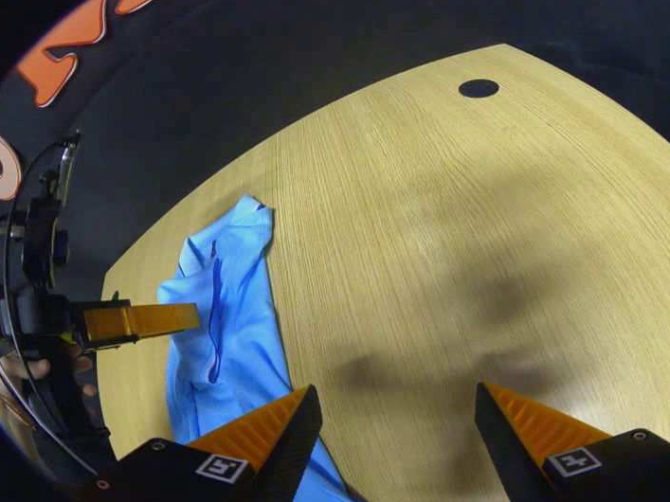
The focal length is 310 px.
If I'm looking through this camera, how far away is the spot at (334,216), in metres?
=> 0.320 m
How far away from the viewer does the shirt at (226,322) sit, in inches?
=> 12.4 in
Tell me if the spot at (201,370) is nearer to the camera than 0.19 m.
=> No
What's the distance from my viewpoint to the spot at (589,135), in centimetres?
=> 20.4 cm
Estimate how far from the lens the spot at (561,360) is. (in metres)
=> 0.145 m
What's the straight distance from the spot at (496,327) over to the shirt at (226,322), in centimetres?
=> 27.0 cm
